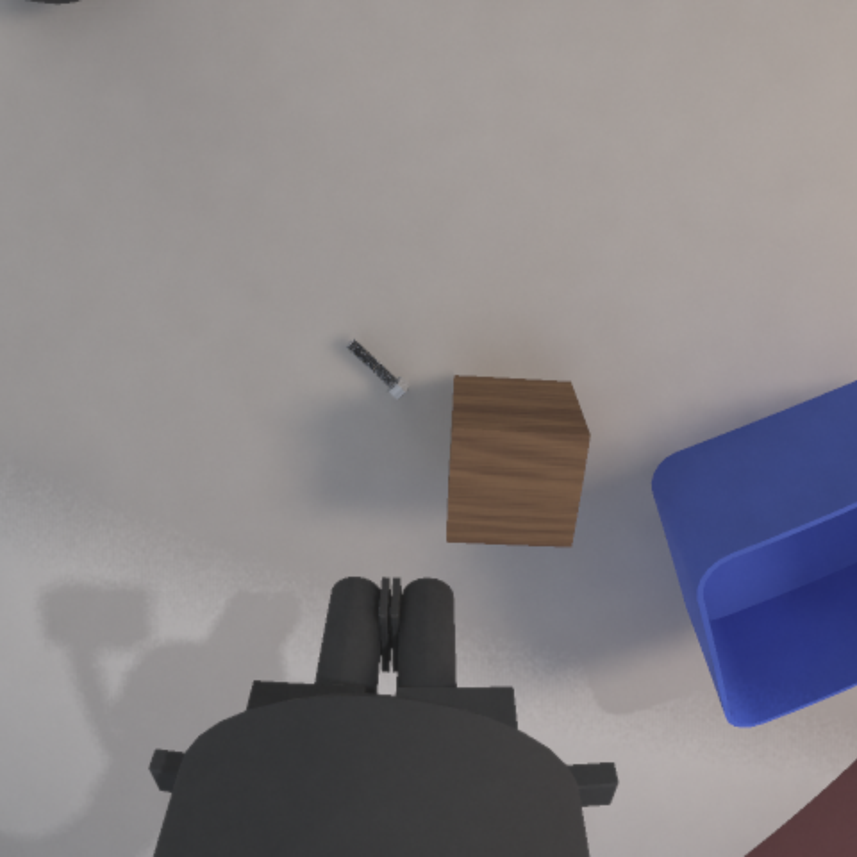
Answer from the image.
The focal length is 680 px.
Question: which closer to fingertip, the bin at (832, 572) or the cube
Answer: Should be the cube.

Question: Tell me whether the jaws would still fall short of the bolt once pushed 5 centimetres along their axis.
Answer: Yes

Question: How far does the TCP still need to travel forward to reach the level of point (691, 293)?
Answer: Around 11.7 centimetres to go.

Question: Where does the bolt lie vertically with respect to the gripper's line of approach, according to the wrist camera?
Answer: 1.6 centimetres up in the tool frame.

